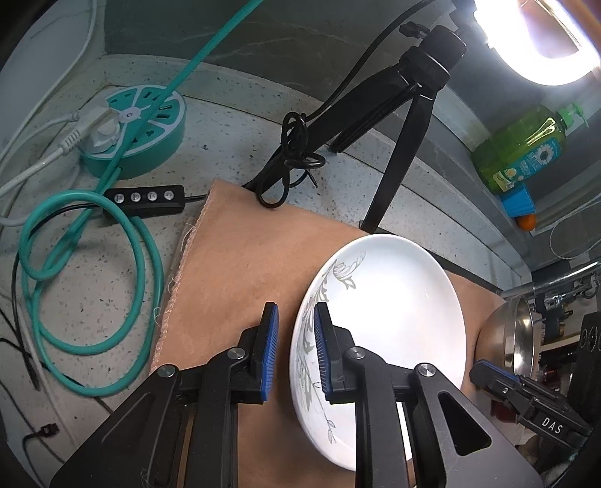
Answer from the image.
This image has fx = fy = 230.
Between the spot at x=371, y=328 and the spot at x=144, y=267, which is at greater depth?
the spot at x=371, y=328
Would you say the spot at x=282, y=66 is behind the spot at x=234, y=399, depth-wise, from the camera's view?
yep
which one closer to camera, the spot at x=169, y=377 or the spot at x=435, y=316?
the spot at x=169, y=377
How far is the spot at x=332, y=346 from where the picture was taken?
8.4 centimetres
